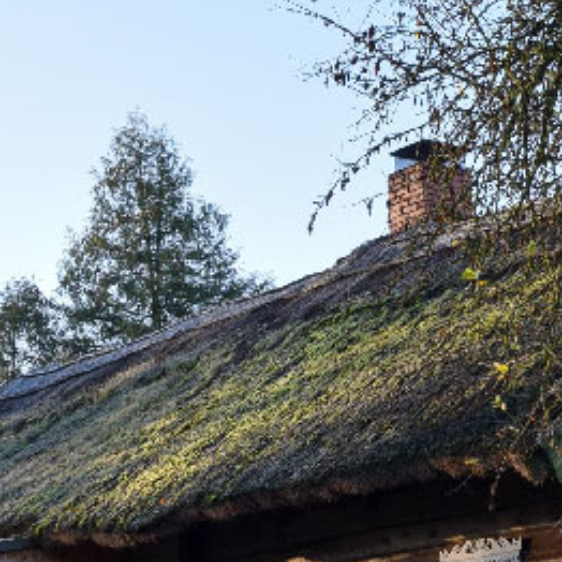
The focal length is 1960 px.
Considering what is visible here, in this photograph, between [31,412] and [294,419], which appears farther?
[31,412]

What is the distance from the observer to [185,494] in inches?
716

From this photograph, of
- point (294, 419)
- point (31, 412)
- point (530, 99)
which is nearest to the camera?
point (530, 99)

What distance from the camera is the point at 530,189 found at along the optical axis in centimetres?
1230

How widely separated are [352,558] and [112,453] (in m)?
4.36

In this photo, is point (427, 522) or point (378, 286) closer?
point (427, 522)

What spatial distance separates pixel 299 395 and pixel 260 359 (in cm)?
297

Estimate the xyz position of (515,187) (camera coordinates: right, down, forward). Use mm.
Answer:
(1475, -586, 12277)

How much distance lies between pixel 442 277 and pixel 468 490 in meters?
3.81

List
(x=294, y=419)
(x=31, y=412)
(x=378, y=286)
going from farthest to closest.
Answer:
(x=31, y=412), (x=378, y=286), (x=294, y=419)

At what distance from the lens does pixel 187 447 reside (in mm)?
19783

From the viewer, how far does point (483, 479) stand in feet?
53.9

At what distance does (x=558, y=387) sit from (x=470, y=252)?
1316 mm

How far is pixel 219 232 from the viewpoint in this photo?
4539 cm

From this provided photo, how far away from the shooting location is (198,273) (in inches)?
1764

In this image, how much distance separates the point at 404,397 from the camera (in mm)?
16911

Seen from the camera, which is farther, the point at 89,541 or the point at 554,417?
the point at 89,541

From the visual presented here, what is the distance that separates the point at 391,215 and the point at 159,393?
13.1ft

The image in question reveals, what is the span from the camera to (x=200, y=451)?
19.3 meters

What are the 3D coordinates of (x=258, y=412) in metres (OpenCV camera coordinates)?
(-0.23, 1.33, 19.67)

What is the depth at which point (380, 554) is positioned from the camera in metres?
17.6

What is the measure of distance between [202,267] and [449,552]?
93.2 feet

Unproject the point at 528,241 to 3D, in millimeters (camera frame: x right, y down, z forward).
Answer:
(1603, -257, 12644)
